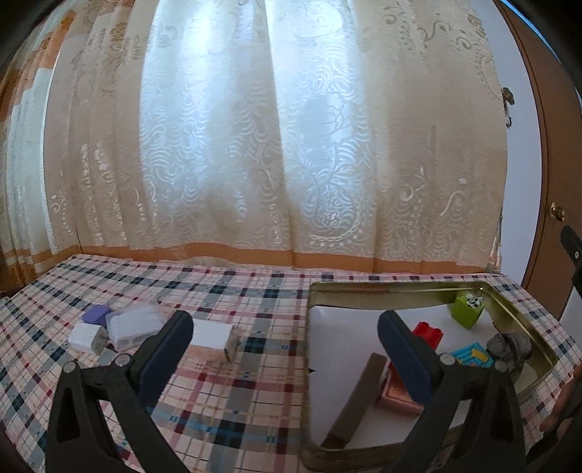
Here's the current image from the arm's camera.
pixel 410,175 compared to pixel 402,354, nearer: pixel 402,354
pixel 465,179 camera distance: 11.3 inches
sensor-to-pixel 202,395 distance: 6.3 inches
